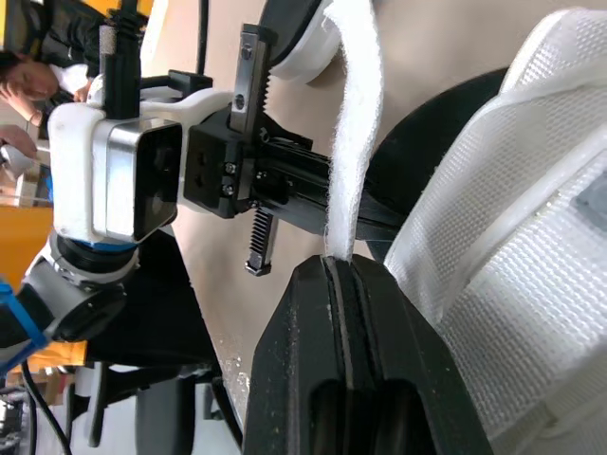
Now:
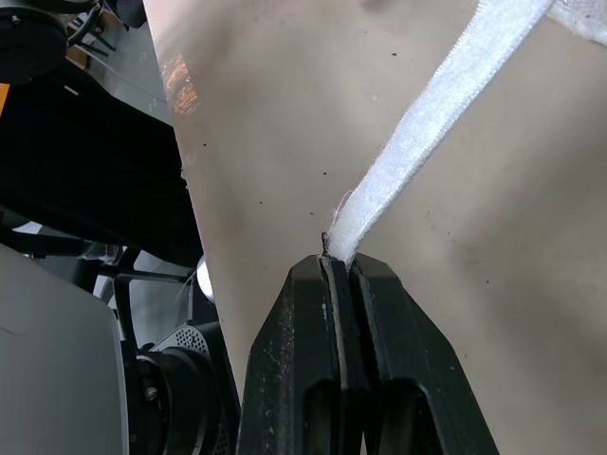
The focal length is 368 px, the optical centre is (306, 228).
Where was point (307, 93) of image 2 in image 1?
hidden
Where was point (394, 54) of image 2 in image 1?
hidden
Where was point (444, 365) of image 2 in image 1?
on the gripper
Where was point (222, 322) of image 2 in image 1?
out of view
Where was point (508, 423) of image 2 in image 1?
out of view
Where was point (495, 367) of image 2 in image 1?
out of view
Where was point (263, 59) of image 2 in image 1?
[253, 293]
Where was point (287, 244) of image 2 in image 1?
out of view
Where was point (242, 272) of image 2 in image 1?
out of view
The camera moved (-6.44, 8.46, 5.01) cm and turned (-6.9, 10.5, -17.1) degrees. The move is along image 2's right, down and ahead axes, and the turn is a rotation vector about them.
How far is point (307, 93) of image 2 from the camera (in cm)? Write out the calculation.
In image 1: hidden, so can't triangulate
Depth ≈ 16.3 cm
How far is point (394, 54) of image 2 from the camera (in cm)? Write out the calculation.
In image 1: hidden, so can't triangulate
Depth ≈ 14.0 cm
